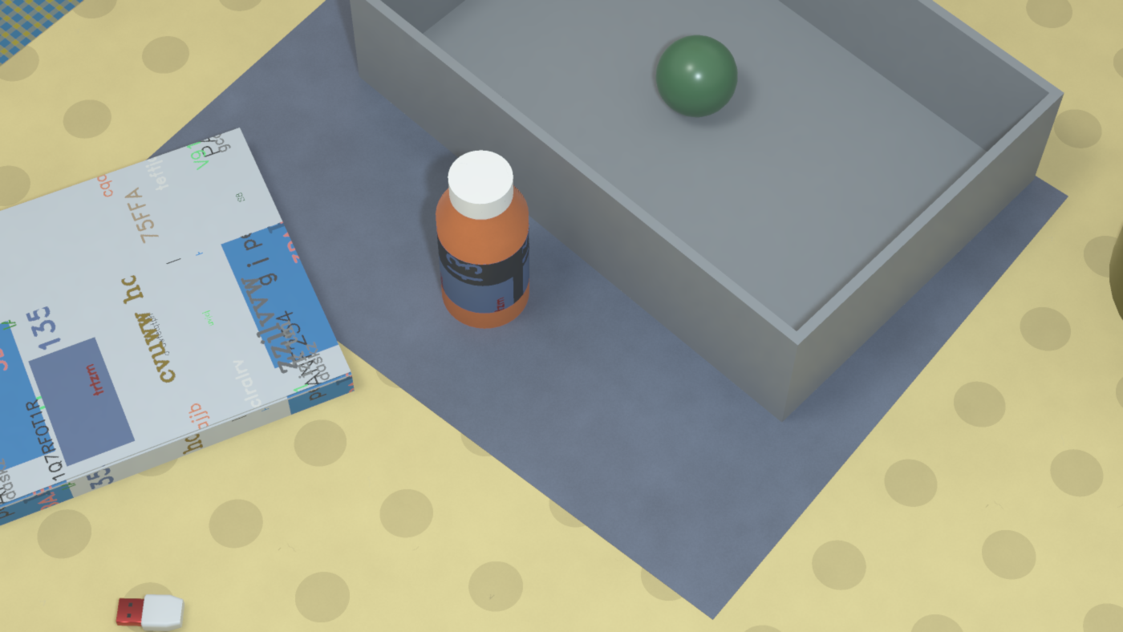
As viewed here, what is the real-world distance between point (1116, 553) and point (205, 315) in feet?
1.481

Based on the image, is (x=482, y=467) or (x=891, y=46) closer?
(x=482, y=467)

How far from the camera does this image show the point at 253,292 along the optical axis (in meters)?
1.042

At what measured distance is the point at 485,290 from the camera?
1022mm

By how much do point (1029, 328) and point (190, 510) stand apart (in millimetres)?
422

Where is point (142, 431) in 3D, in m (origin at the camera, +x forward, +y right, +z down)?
(1.002, -0.199, 0.055)

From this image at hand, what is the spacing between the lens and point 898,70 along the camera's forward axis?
43.99 inches

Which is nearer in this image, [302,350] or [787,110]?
[302,350]

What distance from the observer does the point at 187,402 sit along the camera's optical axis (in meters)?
1.010

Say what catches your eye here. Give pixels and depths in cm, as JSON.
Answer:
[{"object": "plug", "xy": [152, 612], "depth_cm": 96.6}, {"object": "bottle", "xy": [483, 242], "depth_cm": 99.0}]

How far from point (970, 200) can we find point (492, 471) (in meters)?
0.268

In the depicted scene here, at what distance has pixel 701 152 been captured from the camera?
1.105 m

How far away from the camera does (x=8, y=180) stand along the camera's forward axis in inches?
43.19

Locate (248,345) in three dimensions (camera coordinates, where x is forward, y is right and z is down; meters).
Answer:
(1.027, -0.152, 0.014)

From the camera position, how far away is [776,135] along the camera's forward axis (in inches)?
43.75

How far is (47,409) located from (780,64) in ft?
1.392

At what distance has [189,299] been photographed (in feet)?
3.411

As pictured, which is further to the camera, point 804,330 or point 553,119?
point 553,119
